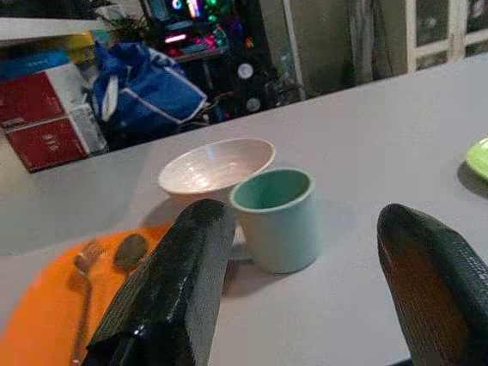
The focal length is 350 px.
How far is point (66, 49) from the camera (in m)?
0.89
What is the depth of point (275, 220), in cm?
31.0
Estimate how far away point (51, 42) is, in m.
0.87
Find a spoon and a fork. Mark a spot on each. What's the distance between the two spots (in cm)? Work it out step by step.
Spoon: at (131, 253), depth ≈ 40.6 cm
Fork: at (92, 251), depth ≈ 41.2 cm
Offset across the image ≈ 4.9 cm
Depth offset = 41.2 - 40.6 = 0.6 cm
Straight-line distance = √(offset across the image² + depth offset²) = √(4.9² + 0.6²) = 4.9 cm
